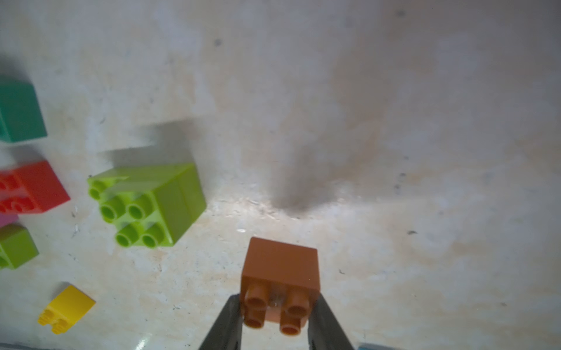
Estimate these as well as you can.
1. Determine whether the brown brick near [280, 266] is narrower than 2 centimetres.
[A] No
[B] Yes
[A]
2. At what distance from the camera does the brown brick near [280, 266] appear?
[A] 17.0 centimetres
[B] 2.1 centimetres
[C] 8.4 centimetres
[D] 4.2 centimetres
[C]
